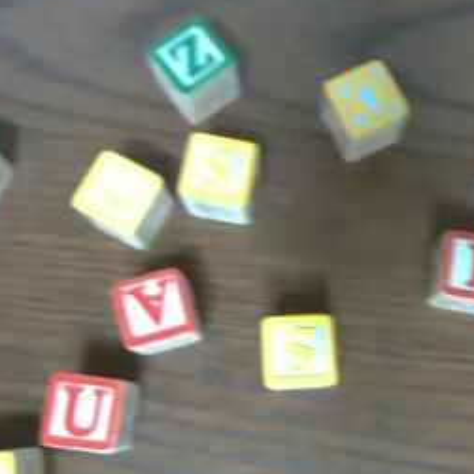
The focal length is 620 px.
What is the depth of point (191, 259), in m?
0.295
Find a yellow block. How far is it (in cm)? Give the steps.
Position in the image: (297, 335)
Edge pixels: (297, 317), (301, 388)
Span in pixels = √((301 − 297)² + (388 − 317)²) = 71 px
Real span ≈ 3.0 cm
Depth = focal length × real span ÷ span in pixels = 620 × 3.0 ÷ 71 = 26.2 cm
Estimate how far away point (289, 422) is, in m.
0.285
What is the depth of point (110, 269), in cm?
29.2
